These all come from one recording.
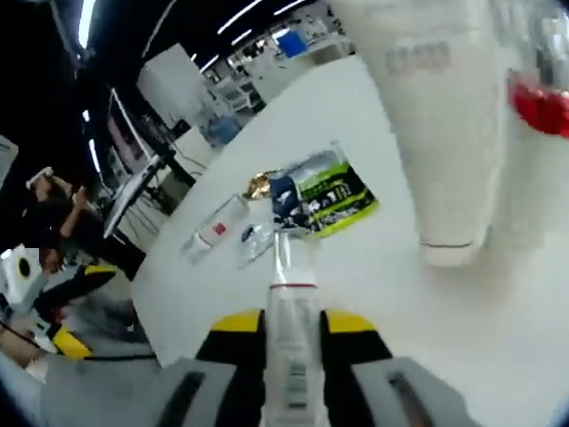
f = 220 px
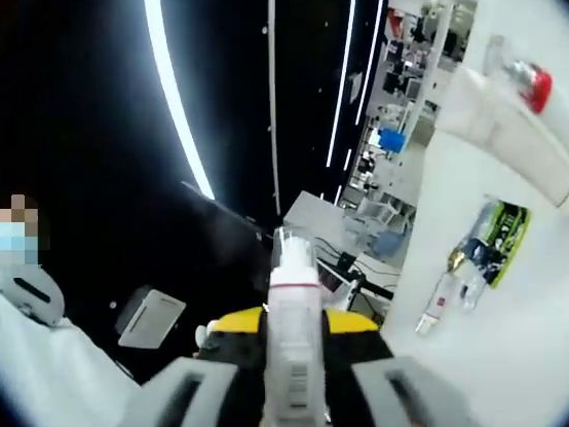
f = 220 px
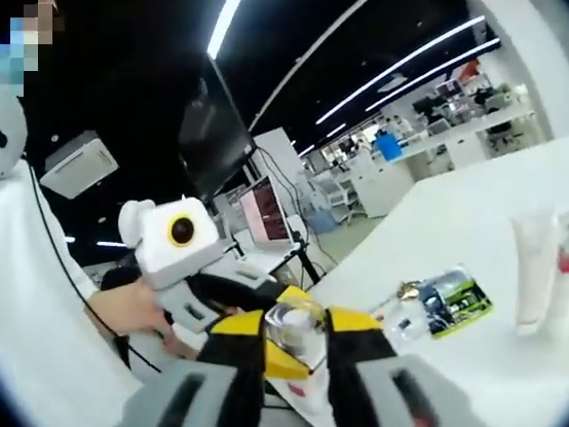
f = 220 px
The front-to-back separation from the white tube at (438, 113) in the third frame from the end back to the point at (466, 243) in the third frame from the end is 4.0 centimeters.
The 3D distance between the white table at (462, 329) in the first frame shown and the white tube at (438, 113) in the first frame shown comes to 13.2 centimeters.
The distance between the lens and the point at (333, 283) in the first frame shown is 17.2 centimeters.
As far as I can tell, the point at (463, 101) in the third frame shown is 280.3 centimeters from the camera.
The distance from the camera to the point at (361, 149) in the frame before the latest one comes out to 536.0 centimeters.
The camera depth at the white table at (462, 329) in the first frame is 8.8 centimeters.
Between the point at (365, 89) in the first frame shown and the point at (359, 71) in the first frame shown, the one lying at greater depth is the point at (359, 71) in the first frame shown.
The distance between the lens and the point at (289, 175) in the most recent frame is 480.2 centimeters.
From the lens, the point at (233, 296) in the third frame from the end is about 22.4 centimeters away.
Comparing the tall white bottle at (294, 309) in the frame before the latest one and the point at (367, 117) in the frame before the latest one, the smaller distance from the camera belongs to the tall white bottle at (294, 309) in the frame before the latest one.
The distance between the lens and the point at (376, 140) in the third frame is 270.5 centimeters.
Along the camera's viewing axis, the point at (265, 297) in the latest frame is 15.4 centimeters out.
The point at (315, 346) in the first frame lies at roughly 9.0 centimeters from the camera.
